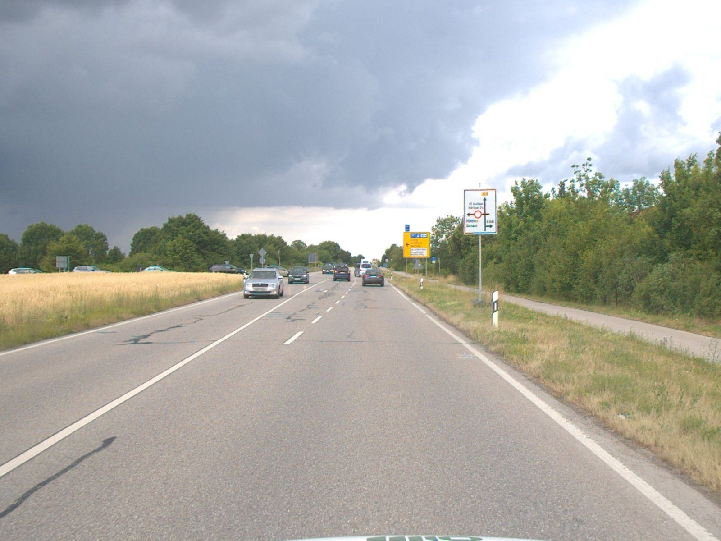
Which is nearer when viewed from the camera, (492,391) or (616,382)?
(616,382)

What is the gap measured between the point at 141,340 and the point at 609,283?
848 inches

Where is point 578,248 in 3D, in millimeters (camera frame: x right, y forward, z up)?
(11089, 36686, 1063)

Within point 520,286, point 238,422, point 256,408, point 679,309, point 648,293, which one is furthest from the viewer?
point 520,286

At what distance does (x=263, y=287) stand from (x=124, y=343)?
21189 mm

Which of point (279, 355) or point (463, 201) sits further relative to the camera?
point (463, 201)

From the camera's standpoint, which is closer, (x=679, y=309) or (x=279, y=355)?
(x=279, y=355)

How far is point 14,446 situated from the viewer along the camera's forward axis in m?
6.35

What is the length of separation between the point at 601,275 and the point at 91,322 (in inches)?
858

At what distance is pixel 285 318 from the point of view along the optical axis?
2214 centimetres

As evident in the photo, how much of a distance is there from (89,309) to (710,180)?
821 inches

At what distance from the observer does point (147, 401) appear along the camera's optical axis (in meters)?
8.39

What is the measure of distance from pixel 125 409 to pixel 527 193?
5048 cm

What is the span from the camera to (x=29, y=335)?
642 inches

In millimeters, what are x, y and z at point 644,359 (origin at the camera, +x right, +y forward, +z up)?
(4374, 11060, -1314)

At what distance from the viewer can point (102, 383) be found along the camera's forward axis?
9.90 meters

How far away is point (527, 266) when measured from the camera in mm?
46335

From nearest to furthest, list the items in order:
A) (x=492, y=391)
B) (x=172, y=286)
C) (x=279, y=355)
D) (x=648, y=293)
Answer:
(x=492, y=391), (x=279, y=355), (x=648, y=293), (x=172, y=286)

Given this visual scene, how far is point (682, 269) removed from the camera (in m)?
24.6

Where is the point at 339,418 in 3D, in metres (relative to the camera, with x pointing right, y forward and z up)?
(-0.22, 7.45, -1.43)

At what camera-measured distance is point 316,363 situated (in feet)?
38.6

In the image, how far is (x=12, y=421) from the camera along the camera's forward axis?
7533 millimetres

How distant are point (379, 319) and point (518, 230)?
1338 inches
